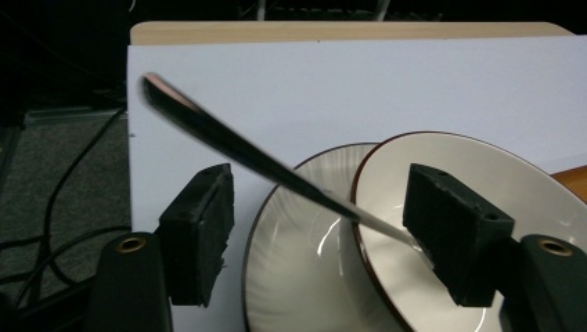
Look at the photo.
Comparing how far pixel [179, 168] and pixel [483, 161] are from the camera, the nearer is pixel [483, 161].
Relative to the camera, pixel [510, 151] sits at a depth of twenty-eight centimetres.
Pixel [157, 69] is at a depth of twenty-eight centimetres.
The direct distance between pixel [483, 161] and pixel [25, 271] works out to one hundred two centimetres.
